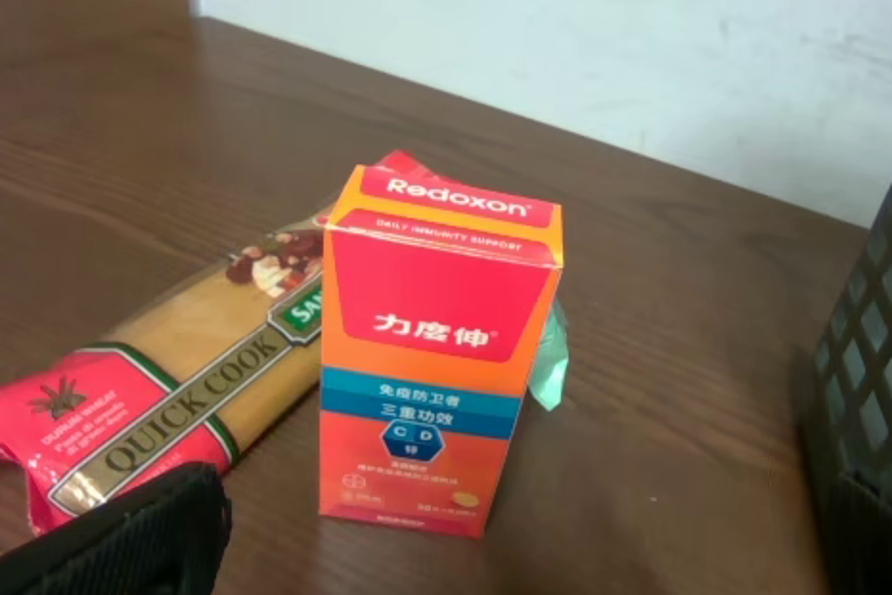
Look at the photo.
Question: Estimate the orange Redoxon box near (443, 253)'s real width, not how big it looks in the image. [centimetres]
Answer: I'd estimate 6.5 centimetres.

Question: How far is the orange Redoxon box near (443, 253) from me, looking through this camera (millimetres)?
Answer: The depth is 176 millimetres.

